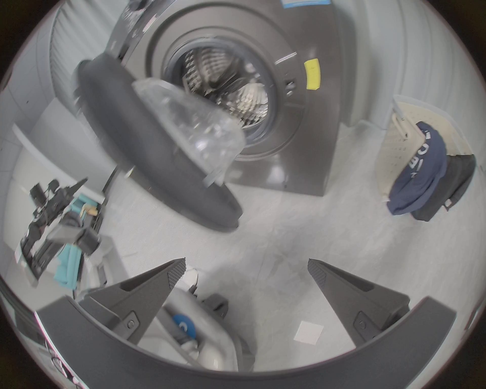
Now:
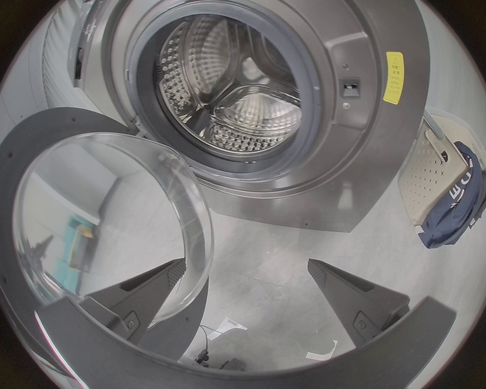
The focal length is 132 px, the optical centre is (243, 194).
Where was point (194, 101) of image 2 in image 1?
[204, 87]
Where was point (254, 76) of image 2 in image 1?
[252, 70]
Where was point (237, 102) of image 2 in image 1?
[239, 90]
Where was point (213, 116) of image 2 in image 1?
[219, 100]
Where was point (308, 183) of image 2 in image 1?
[278, 146]
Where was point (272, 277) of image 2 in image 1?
[257, 230]
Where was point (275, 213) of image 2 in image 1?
[261, 176]
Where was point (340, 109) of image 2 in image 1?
[286, 96]
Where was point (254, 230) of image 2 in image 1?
[246, 193]
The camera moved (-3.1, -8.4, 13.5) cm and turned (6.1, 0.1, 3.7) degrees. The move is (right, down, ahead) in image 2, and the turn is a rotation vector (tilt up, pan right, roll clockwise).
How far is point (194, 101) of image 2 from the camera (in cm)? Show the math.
Same point in image 1: (204, 87)
Lens distortion: too large to triangulate
Depth by eye: about 44.1 cm
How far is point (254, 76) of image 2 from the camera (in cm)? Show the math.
Same point in image 1: (252, 70)
Lens distortion: too large to triangulate
Depth by eye: about 32.2 cm
